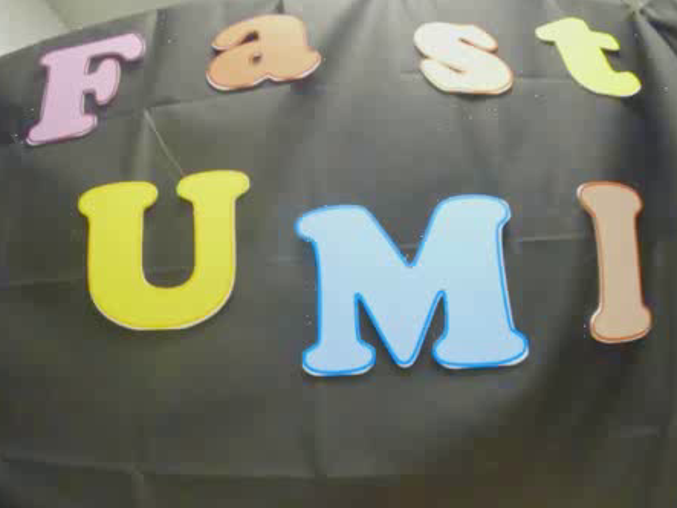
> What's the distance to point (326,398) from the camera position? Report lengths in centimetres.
80.2 centimetres.
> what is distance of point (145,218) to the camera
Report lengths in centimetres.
93.8 centimetres.
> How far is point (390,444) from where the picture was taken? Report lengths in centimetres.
77.3 centimetres.
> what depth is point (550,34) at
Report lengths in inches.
39.7 inches.
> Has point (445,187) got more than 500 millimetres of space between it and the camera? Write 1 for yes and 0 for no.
1
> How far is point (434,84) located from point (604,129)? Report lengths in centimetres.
37.9 centimetres.
